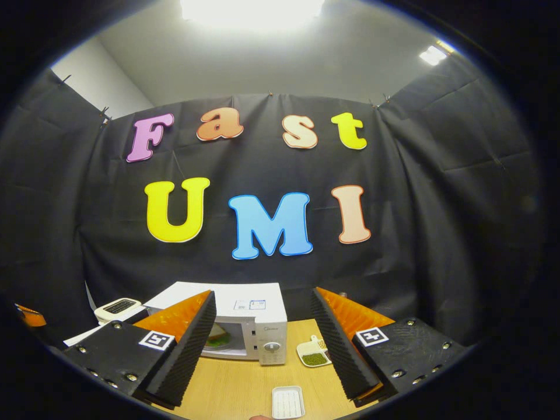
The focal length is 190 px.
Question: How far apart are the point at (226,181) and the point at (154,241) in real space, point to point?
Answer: about 0.422 meters

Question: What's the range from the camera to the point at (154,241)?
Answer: about 0.632 meters

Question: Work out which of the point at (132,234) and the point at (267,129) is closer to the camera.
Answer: the point at (132,234)

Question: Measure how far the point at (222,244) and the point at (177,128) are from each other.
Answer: about 0.678 meters

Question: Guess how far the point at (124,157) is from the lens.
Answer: about 0.638 meters

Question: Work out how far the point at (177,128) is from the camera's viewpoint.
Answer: about 0.728 meters

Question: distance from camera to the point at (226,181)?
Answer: about 0.750 meters

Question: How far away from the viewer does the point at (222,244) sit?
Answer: about 0.721 meters

